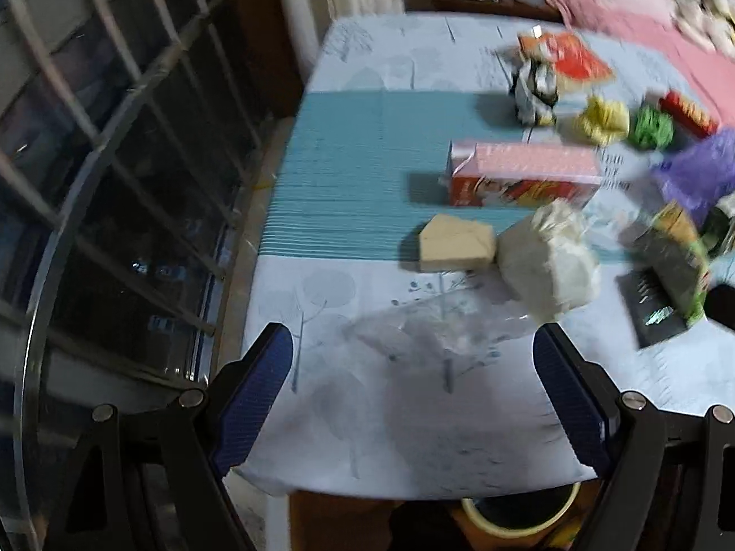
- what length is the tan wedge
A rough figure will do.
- 6 cm.
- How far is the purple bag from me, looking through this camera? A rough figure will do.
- 27 cm.
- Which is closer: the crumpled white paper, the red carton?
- The crumpled white paper.
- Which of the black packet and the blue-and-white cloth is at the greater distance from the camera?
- The blue-and-white cloth.
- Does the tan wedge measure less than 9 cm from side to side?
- Yes.
